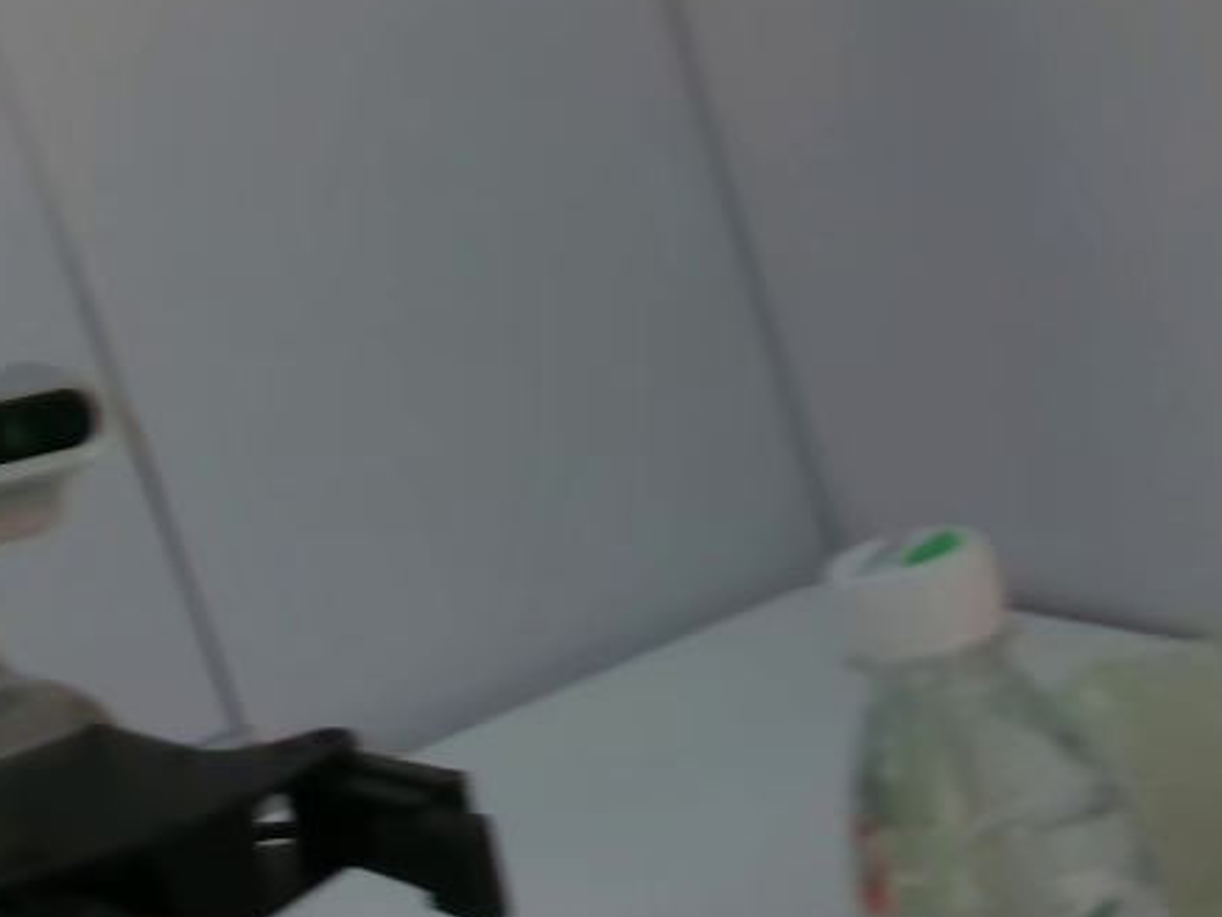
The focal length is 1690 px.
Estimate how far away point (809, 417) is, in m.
0.959
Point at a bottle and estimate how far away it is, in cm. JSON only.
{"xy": [985, 859], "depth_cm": 31.8}
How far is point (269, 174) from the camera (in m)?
0.863
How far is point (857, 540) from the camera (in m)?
0.958
